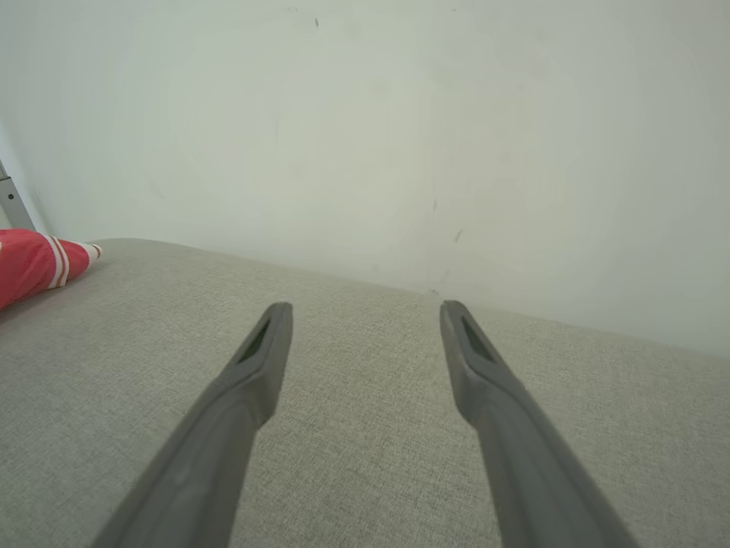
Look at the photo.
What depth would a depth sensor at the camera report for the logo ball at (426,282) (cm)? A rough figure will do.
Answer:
Not visible
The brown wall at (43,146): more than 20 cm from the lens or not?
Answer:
No brown wall in this image
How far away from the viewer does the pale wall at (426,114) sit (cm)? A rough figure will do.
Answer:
42
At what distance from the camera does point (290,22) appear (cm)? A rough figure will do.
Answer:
44
